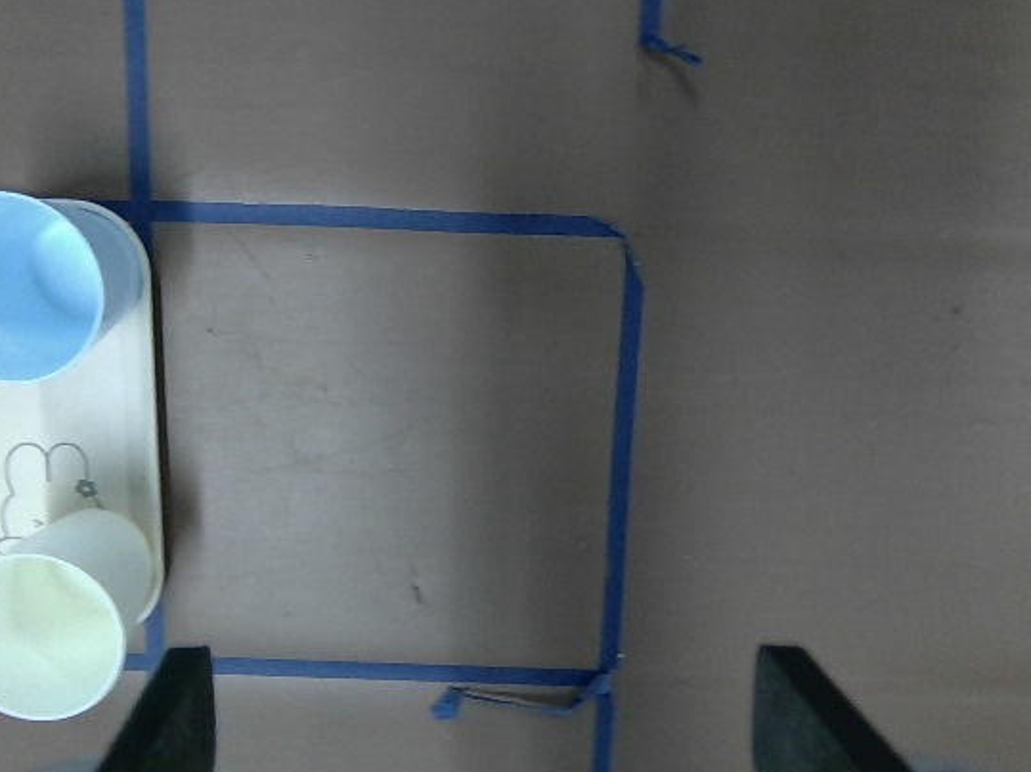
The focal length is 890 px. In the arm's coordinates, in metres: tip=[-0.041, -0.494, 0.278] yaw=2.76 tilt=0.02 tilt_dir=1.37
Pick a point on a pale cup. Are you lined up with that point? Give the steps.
Pale cup: at (37, 639)
Spot straight below the gripper: (450, 384)
Gap right in the image ≈ -0.201 m
Gap up in the image ≈ -0.114 m
Image right, in the arm's axes = (cos(yaw), sin(yaw)) = (cos(2.76), sin(2.76)) = (-0.928, 0.372)
Image up, in the arm's axes = (-sin(yaw), cos(yaw)) = (-0.372, -0.928)
Move = gap right · image right + gap up · image up = -0.201 · (-0.928, 0.372) + (-0.114) · (-0.372, -0.928) = (0.229, 0.031) m
Target = tip + move = (-0.041, -0.494) + (0.229, 0.031) = (0.188, -0.463) m
Distance to move = √(0.229² + 0.031²) = 0.231 m
Lined up (within 0.02 m)? 0.231 ≥ 0.02, so no
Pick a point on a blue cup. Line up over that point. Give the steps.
Blue cup: at (8, 285)
Spot straight below the gripper: (450, 384)
Gap right in the image ≈ -0.205 m
Gap up in the image ≈ 0.055 m
Image right, in the arm's axes = (cos(yaw), sin(yaw)) = (cos(2.76), sin(2.76)) = (-0.928, 0.372)
Image up, in the arm's axes = (-sin(yaw), cos(yaw)) = (-0.372, -0.928)
Move = gap right · image right + gap up · image up = -0.205 · (-0.928, 0.372) + 0.055 · (-0.372, -0.928) = (0.170, -0.127) m
Target = tip + move = (-0.041, -0.494) + (0.170, -0.127) = (0.129, -0.621) m
Distance to move = √(0.170² + (-0.127)²) = 0.212 m
Lined up to begin with (within 0.02 m)? 0.212 ≥ 0.02, so no
